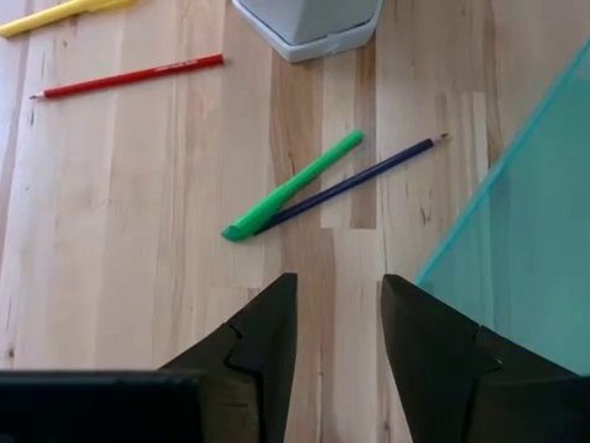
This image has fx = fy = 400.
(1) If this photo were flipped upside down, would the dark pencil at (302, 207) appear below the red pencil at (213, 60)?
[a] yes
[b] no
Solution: [b] no
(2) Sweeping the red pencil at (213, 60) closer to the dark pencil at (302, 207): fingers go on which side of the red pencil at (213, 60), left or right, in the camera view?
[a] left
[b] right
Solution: [a] left
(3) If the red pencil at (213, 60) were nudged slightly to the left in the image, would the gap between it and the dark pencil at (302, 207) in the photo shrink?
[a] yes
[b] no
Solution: [b] no
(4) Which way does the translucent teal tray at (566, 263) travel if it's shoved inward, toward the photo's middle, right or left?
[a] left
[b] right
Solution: [a] left
